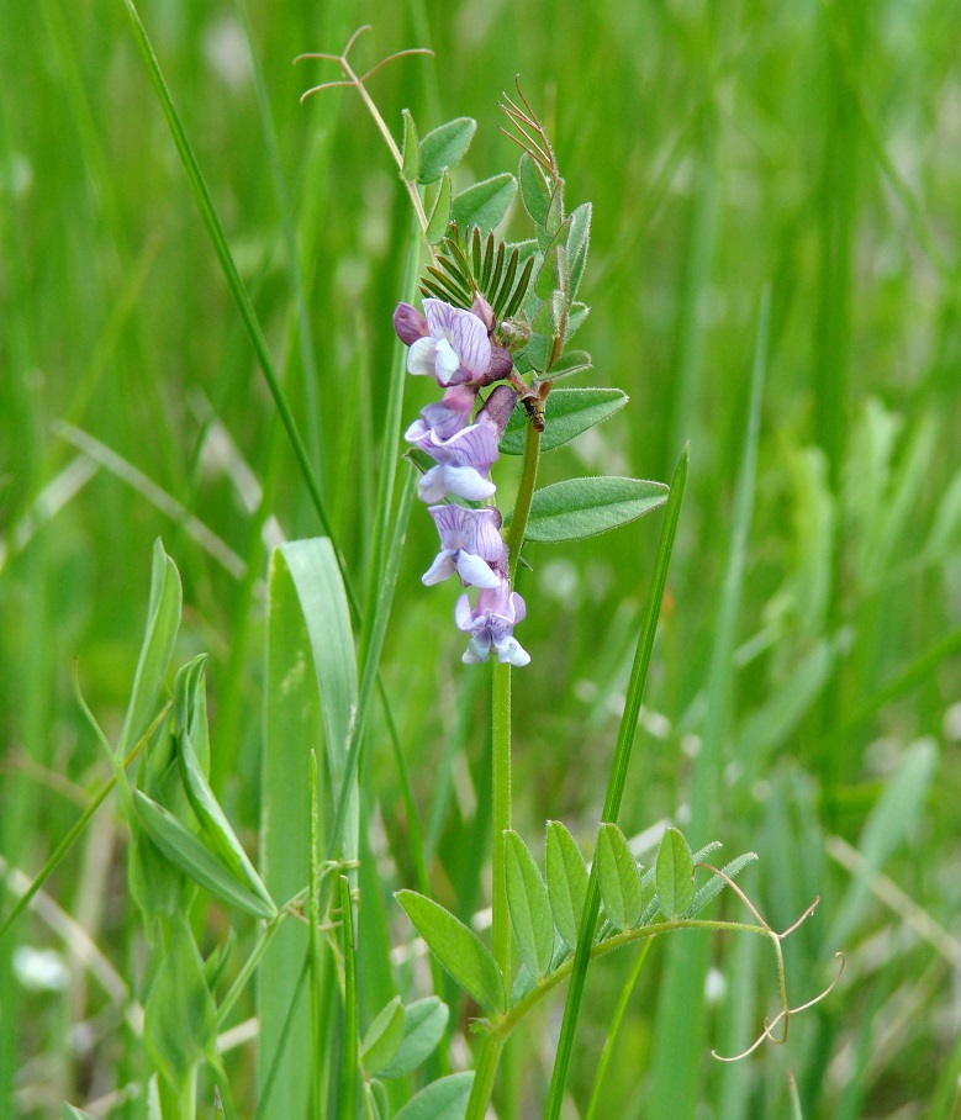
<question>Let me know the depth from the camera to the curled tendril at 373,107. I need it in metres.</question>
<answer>0.211 m.</answer>
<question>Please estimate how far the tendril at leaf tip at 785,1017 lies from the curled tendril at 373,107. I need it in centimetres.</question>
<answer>10.5 cm.</answer>
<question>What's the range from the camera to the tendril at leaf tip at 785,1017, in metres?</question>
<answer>0.208 m.</answer>
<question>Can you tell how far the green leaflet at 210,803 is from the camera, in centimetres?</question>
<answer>20.2 cm.</answer>
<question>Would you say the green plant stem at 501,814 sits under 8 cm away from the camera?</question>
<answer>No.</answer>
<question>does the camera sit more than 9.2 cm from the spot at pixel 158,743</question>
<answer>Yes.</answer>
